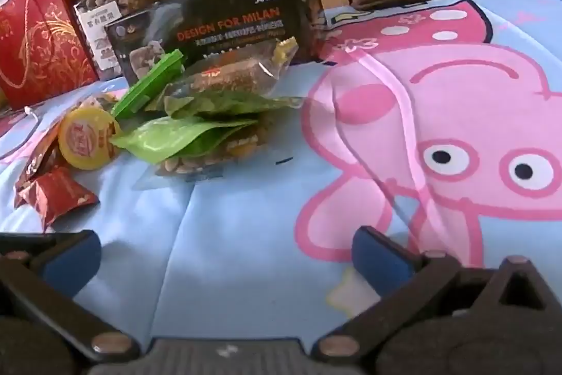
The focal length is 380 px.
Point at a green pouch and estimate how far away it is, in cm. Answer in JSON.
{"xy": [159, 139], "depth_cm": 22.4}
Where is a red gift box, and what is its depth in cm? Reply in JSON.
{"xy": [28, 35], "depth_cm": 51.5}
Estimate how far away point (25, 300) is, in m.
0.066
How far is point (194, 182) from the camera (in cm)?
21.7
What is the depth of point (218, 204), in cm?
19.4
